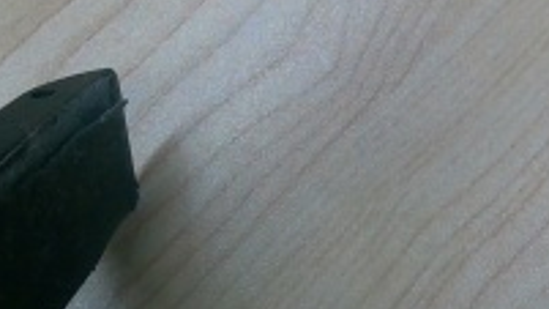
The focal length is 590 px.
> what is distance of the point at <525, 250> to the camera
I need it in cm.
It's roughly 9.1 cm from the lens.
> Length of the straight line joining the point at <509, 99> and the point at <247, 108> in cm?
Roughly 4.5 cm.
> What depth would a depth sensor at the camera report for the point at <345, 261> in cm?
Roughly 9.4 cm.
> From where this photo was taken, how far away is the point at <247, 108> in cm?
That's 10.3 cm.
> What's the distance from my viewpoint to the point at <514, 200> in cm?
Somewhere near 9.3 cm.
